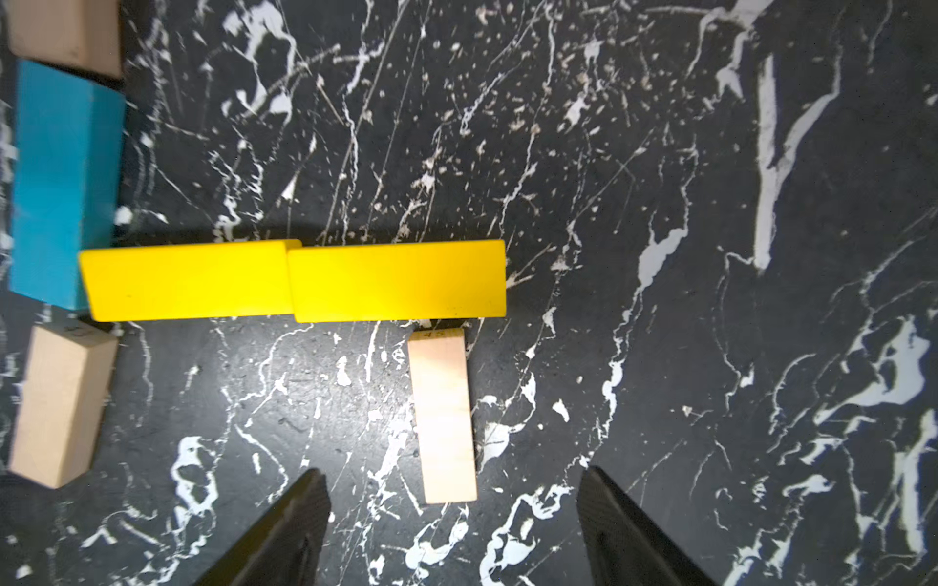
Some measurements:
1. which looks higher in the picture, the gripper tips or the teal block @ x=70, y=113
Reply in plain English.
The teal block @ x=70, y=113 is higher in the picture.
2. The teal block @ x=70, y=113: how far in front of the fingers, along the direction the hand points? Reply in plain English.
Projected onto the approach axis, the distance from the fingertips to the teal block @ x=70, y=113 comes to 8.2 cm.
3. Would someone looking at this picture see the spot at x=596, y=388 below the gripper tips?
No.
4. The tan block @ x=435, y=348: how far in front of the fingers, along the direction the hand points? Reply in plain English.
Projected onto the approach axis, the distance from the fingertips to the tan block @ x=435, y=348 comes to 5.6 cm.
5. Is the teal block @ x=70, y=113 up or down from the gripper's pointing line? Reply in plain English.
In the gripper's frame, the vertical direction toward the teal block @ x=70, y=113 is up.
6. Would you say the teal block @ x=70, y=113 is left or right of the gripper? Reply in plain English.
To line up with the teal block @ x=70, y=113, the gripper must shift left.
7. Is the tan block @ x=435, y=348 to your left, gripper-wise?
Yes
